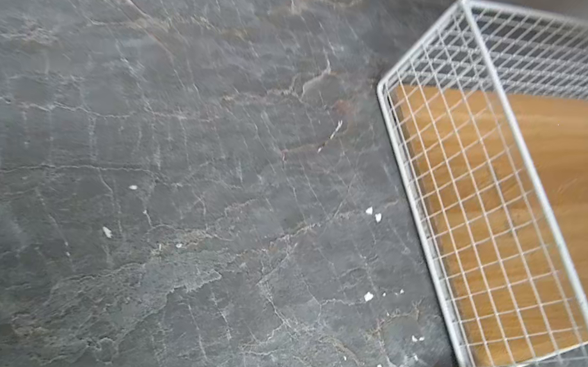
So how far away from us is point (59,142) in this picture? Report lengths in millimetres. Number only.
207
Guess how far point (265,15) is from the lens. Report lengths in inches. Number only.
12.2
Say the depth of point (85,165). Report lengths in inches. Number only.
8.2
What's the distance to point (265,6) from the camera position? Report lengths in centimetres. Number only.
31.3
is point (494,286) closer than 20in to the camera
yes
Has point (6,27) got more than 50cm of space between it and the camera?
no
